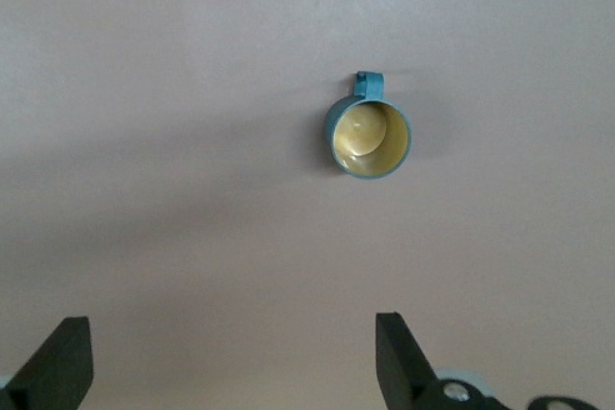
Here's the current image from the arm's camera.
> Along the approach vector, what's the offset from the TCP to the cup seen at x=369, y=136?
Roughly 421 mm.
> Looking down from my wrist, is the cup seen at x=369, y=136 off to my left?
no
